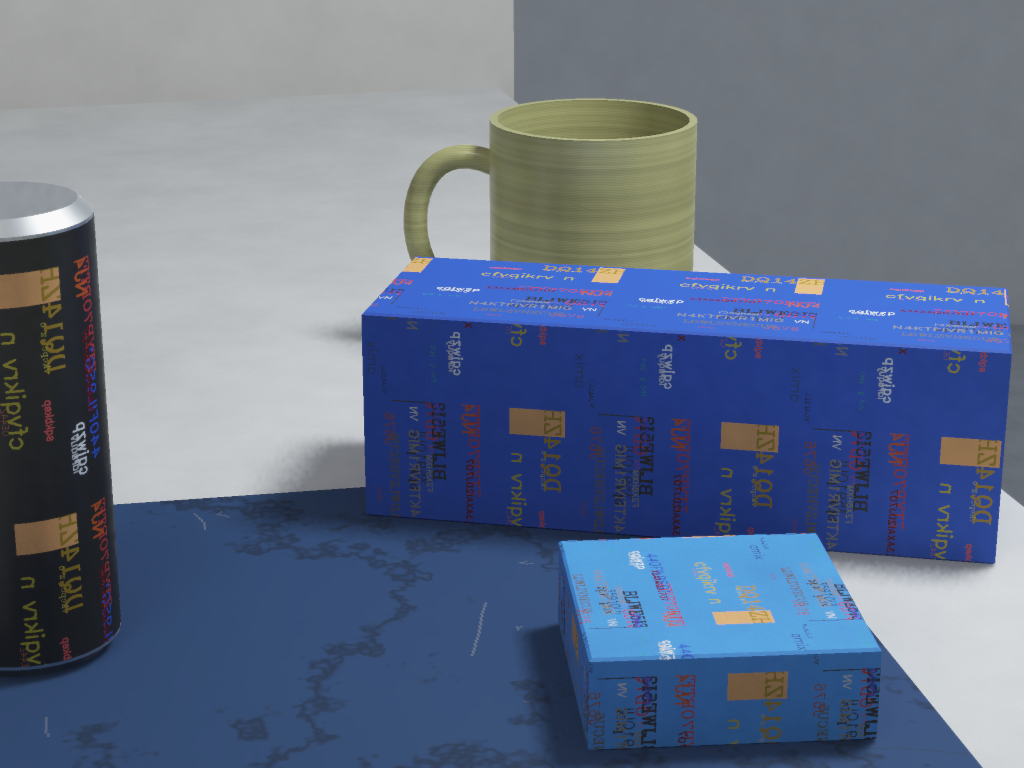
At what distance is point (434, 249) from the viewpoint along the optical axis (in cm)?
104.3

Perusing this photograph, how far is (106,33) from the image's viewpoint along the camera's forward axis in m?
1.372

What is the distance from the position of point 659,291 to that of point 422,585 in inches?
5.27

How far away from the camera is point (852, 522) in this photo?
2.236 ft

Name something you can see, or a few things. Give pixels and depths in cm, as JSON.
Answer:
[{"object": "box", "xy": [714, 642], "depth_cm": 56.1}]

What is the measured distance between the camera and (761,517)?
68.7 cm

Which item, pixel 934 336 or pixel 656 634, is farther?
pixel 934 336

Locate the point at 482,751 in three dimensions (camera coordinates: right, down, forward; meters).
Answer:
(-0.008, 0.098, 0.561)

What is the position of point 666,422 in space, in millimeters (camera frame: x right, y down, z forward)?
(50, 12, 684)

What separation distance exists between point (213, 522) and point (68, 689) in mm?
125

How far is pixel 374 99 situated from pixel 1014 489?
1.562m

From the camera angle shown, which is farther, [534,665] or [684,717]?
[534,665]

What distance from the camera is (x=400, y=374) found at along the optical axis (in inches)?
27.44

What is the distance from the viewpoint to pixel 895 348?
660mm

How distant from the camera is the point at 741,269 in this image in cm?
347.5

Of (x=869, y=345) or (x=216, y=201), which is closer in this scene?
(x=869, y=345)

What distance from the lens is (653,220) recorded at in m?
0.829

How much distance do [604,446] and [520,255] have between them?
0.549 feet
